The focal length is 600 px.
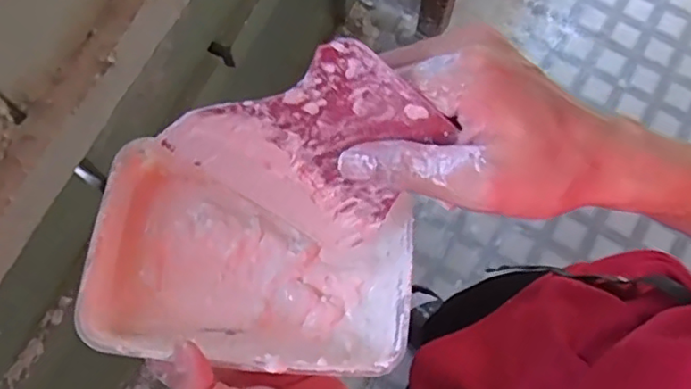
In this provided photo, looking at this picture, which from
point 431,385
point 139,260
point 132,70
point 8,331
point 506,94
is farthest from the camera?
point 8,331

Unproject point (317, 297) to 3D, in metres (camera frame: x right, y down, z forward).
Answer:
(-0.016, 0.060, 0.354)

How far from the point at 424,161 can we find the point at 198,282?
0.521 ft

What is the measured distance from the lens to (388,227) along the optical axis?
363mm

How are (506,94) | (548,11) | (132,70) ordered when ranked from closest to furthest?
(506,94), (132,70), (548,11)

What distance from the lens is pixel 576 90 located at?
1598 millimetres

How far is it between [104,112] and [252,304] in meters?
0.440

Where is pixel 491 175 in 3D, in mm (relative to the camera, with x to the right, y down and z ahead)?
(60, -8, 248)

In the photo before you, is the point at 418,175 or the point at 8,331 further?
the point at 8,331

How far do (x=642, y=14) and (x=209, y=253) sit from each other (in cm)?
168.0

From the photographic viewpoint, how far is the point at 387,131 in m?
0.266

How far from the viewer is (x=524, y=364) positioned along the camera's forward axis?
424 mm

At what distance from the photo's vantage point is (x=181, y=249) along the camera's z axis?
343 millimetres

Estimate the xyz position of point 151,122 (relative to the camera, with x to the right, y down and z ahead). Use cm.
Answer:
(-28.4, -10.5, 88.5)

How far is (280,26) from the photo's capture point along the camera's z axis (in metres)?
1.431

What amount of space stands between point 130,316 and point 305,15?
122.5 cm

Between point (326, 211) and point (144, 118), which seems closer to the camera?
point (326, 211)

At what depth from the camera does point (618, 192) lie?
278 millimetres

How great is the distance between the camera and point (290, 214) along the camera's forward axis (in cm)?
31.3

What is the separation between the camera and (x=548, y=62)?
1.615 metres

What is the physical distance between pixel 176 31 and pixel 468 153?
73.1cm

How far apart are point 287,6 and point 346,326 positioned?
3.876ft
